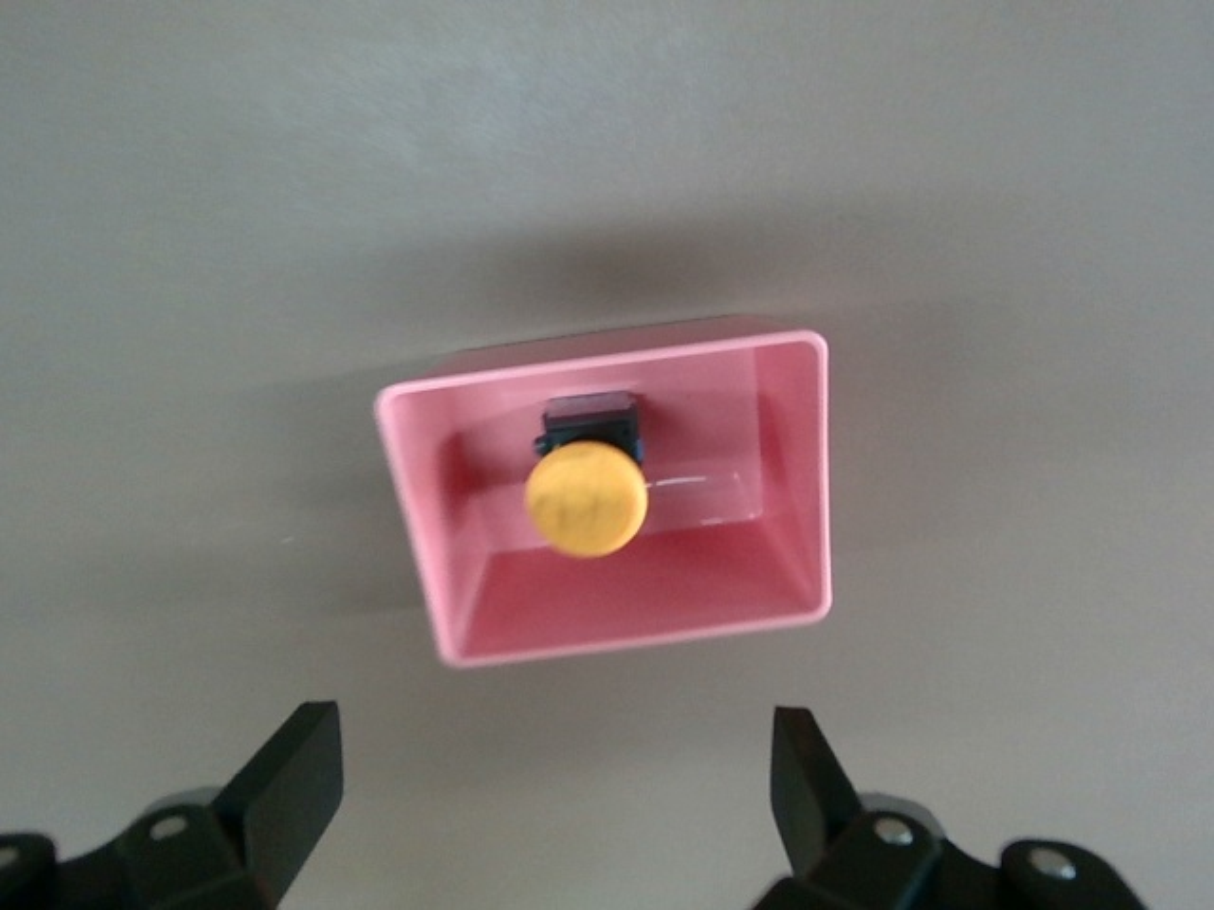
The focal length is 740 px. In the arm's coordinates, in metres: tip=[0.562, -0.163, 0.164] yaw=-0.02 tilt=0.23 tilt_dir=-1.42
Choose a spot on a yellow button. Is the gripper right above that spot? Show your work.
Yellow button: at (588, 497)
Where the gripper would land: (566, 555)
Offset right in the image ~ 0.008 m
Offset up in the image ~ 0.021 m
Image right, in the arm's axes = (cos(yaw), sin(yaw)) = (cos(-0.02), sin(-0.02)) = (1.000, -0.020)
Image up, in the arm's axes = (-sin(yaw), cos(yaw)) = (0.020, 1.000)
Move = offset right * image right + offset up * image up = 0.008 * (1.000, -0.020) + 0.021 * (0.020, 1.000) = (0.008, 0.021) m
New position = tip + move = (0.562, -0.163) + (0.008, 0.021) = (0.570, -0.142) m
Length of the move = sqrt(0.008**2 + 0.021**2) = 0.022 m
Lined up (within 0.02 m)? 0.022 >= 0.02, so no
